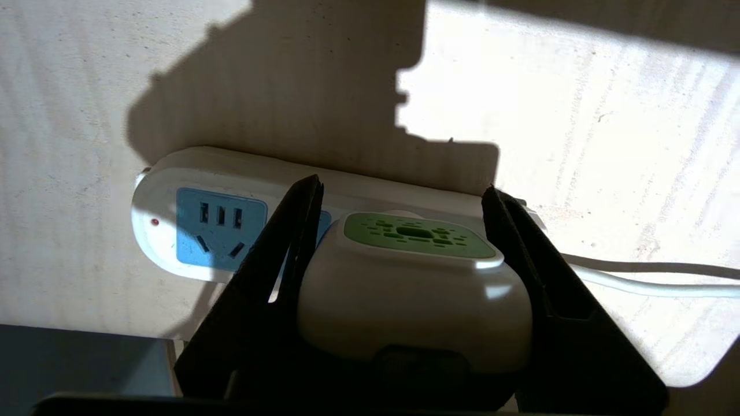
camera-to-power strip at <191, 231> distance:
153 millimetres.
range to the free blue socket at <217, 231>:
153 millimetres.
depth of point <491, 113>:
149 millimetres.
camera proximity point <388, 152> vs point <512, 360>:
Point <512, 360>.
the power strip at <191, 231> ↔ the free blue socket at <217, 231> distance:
11 millimetres.
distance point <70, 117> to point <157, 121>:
36 millimetres.
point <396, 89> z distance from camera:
148 millimetres.
